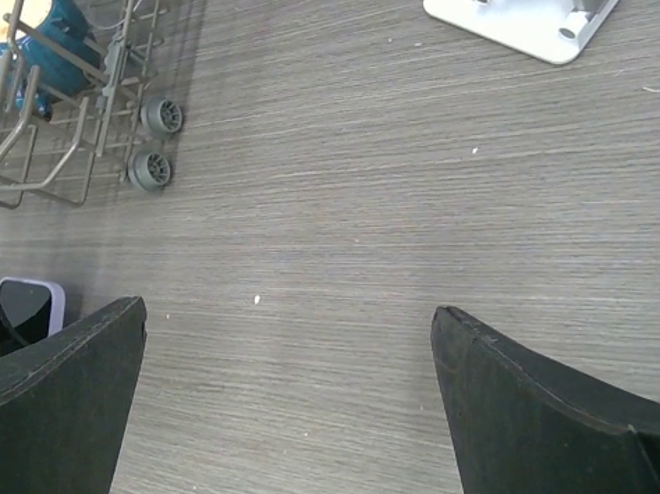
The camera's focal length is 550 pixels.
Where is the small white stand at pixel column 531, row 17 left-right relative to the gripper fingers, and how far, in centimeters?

About 14.2 centimeters right.

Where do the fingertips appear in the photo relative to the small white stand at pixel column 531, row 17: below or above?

In the photo, the fingertips are below the small white stand at pixel column 531, row 17.

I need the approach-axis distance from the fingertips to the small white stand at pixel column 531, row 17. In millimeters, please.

Approximately 235 millimeters.

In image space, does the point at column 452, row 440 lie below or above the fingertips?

The point at column 452, row 440 appears below the fingertips in the 2D image.

